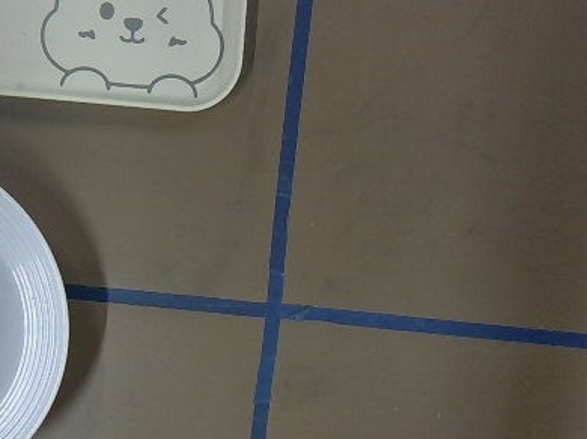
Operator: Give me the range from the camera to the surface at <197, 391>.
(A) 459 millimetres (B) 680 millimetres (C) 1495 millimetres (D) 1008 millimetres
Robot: (A) 459 millimetres
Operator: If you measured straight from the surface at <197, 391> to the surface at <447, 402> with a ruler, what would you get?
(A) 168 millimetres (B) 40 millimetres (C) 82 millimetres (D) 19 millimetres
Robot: (A) 168 millimetres
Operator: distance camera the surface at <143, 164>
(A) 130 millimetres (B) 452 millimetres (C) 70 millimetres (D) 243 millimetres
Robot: (B) 452 millimetres
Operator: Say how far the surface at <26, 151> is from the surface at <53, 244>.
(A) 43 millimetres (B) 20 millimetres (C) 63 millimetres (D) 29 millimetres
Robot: (C) 63 millimetres
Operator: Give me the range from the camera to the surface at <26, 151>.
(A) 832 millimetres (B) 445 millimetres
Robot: (B) 445 millimetres
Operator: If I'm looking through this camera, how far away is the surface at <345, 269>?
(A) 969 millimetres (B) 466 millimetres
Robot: (B) 466 millimetres
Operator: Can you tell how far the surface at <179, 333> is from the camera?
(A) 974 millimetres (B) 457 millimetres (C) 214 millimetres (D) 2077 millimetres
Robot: (B) 457 millimetres
